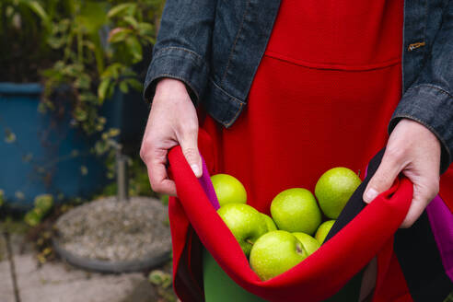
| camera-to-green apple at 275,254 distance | 75 cm. |
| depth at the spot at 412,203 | 75 cm. |
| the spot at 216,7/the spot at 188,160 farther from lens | The spot at 216,7. |
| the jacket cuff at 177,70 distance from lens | 89 cm. |
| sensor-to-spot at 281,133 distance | 91 cm. |
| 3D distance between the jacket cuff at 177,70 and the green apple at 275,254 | 31 cm. |
